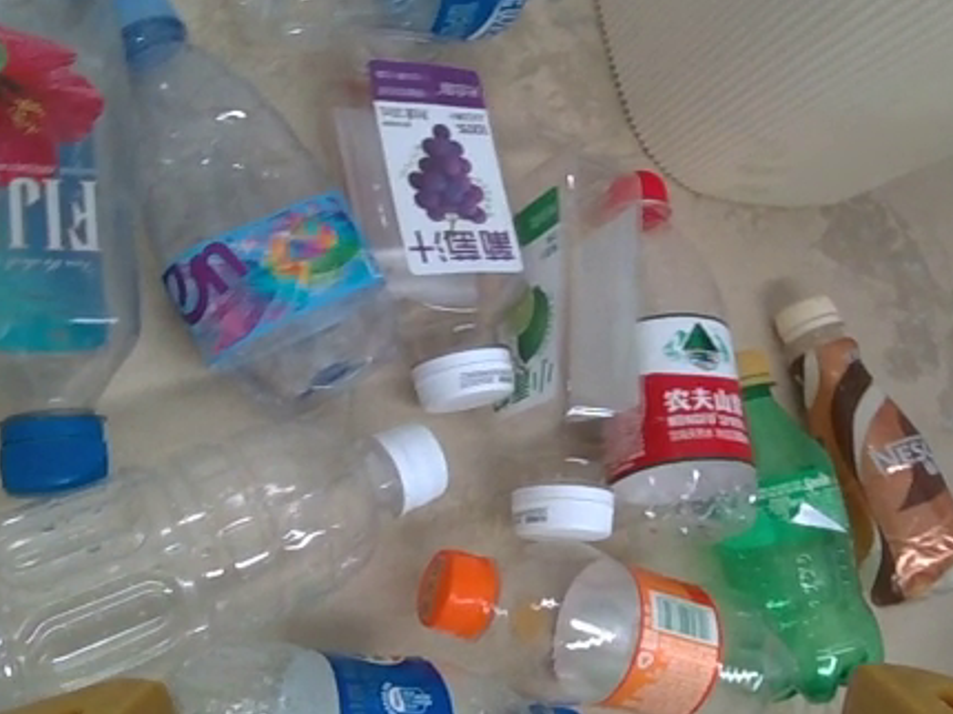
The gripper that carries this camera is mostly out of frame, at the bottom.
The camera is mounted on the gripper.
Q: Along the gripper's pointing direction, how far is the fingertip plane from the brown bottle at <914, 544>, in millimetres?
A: 277 millimetres in the pointing direction.
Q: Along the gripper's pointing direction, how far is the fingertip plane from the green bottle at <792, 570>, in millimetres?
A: 239 millimetres in the pointing direction.
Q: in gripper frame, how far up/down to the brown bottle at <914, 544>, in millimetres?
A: Move the gripper 178 millimetres down.
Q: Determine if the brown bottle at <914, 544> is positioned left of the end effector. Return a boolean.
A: false
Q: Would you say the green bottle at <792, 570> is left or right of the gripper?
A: Right, that's it.
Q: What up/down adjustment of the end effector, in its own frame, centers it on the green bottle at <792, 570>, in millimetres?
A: Go 165 millimetres down.
